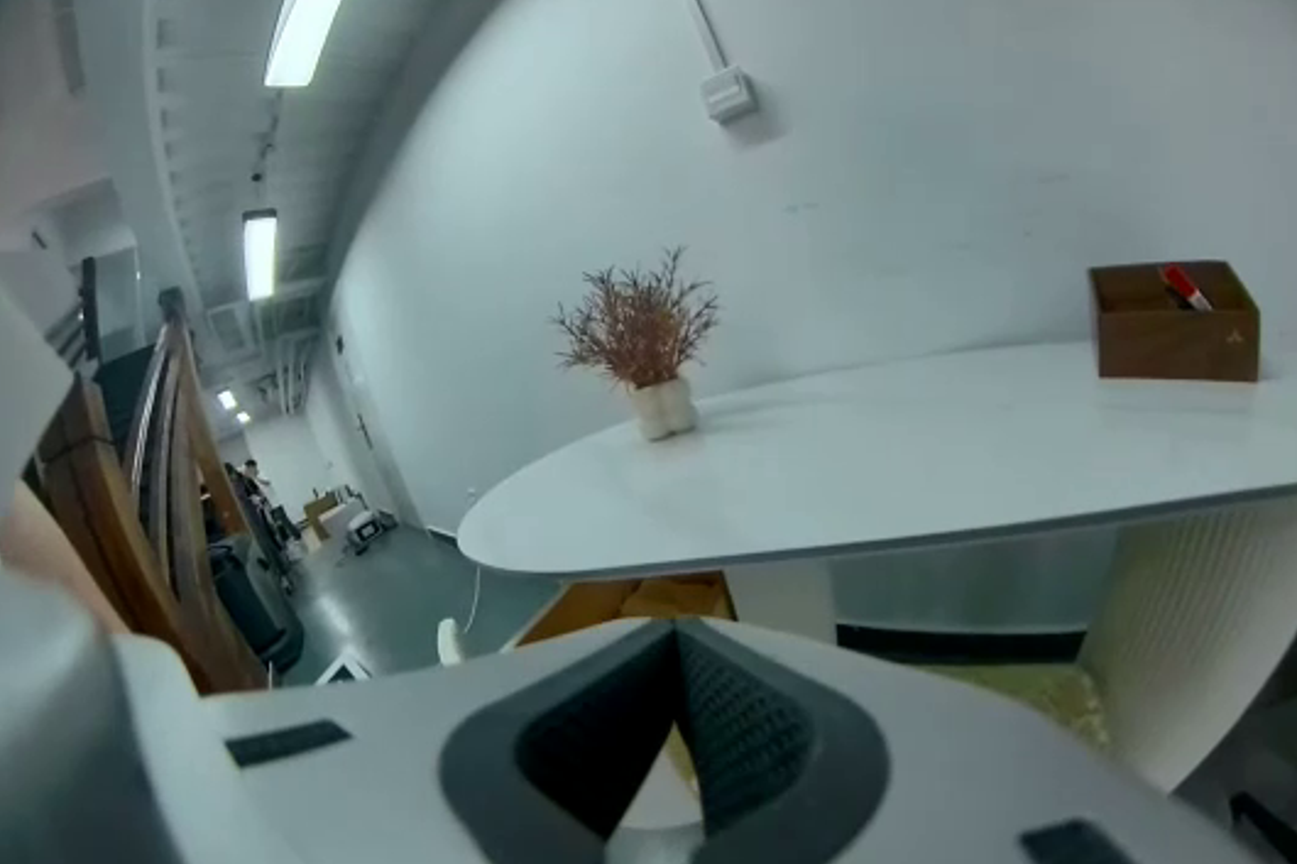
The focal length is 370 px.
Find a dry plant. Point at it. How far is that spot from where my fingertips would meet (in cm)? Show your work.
Where the fingertips would meet: at (648, 607), depth: about 10.7 cm
Dry plant: at (642, 331), depth: about 50.3 cm
Ahead = object depth - fingertip depth = 50.3 - 10.7 = 39.6 cm
Right of the fingertips: about -3.3 cm
Down from the fingertips: about -19.8 cm
Distance = sqrt(ahead^2 + right^2 + down^2) = sqrt(39.6^2 + (-3.3)^2 + (-19.8)^2) = 44.4 cm
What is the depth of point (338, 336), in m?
2.628
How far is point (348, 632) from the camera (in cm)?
155.6
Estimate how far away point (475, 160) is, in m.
1.017
